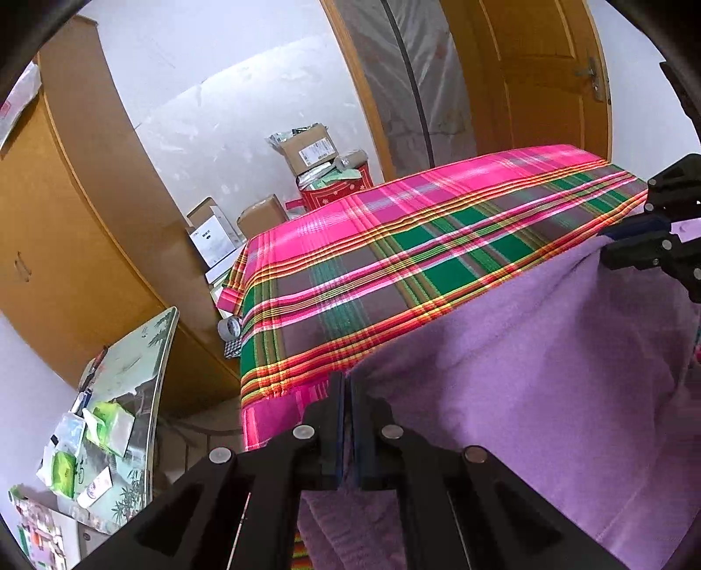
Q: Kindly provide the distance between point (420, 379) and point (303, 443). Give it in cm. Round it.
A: approximately 9 centimetres
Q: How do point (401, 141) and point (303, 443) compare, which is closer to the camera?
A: point (303, 443)
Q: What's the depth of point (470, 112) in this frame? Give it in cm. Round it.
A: approximately 131 centimetres
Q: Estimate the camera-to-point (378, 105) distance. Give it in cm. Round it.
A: approximately 119 centimetres
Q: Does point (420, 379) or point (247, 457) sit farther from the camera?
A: point (420, 379)
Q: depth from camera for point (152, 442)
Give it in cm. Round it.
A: approximately 35 centimetres
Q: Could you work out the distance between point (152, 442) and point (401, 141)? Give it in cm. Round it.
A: approximately 175 centimetres
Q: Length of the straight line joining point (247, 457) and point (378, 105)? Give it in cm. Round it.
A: approximately 164 centimetres
